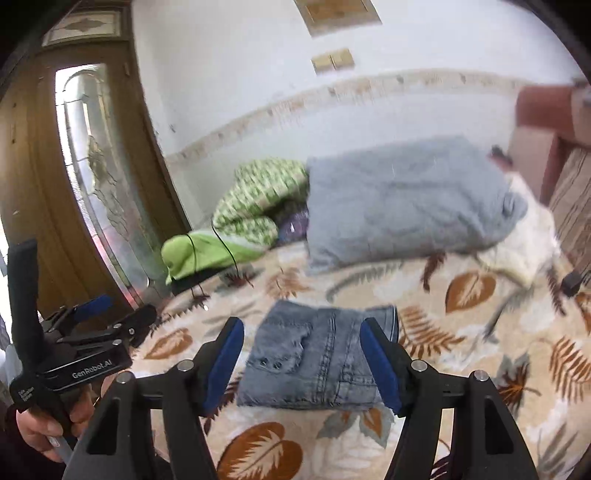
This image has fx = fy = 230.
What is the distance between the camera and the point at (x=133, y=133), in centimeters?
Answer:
Close to 85.0 centimeters.
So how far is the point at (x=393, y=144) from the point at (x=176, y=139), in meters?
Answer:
I'd say 1.185 meters.
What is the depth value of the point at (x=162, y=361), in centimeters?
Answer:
I'd estimate 44.9 centimeters.
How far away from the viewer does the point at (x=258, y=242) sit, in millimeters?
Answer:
The camera is 743 millimeters from the point at (x=258, y=242).
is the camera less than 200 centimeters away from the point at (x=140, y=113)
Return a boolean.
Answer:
True
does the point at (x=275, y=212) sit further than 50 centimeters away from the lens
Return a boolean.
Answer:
True
